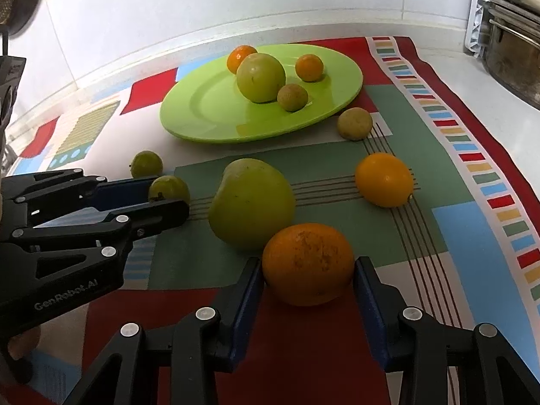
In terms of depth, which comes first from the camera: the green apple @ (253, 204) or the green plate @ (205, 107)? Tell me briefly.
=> The green apple, I think.
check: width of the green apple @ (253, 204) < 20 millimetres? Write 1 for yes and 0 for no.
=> 0
